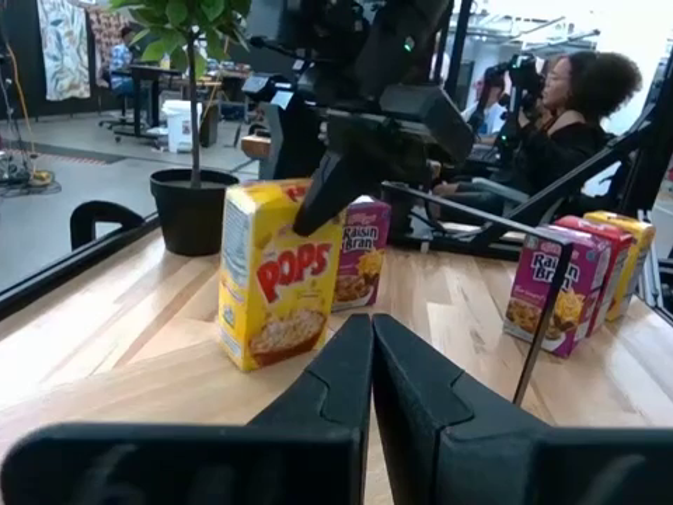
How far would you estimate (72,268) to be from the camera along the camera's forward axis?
531mm

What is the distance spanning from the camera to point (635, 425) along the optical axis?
15.44 inches

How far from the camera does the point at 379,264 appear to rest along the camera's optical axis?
1.746 feet

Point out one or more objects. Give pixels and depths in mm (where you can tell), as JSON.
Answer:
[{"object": "person", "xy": [569, 119]}, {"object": "yellow box", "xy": [274, 275], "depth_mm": 300}]

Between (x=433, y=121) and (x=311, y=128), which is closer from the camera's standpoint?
(x=433, y=121)

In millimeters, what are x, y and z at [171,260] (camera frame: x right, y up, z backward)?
(-227, -11, -623)

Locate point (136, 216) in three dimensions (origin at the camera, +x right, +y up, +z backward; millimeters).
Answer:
(-294, 53, -665)

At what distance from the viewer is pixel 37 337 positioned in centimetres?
41.7

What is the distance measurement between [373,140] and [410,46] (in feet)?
0.25

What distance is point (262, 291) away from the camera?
0.982ft

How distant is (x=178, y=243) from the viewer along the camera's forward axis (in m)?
0.63

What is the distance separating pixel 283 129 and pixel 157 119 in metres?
5.89

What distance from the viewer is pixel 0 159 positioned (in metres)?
3.66

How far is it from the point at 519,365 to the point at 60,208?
148.69 inches

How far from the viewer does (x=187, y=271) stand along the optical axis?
0.59 metres

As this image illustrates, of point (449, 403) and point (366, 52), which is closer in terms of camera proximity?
point (449, 403)

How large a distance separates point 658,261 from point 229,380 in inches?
30.36

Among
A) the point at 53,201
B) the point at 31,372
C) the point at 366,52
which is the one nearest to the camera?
the point at 366,52
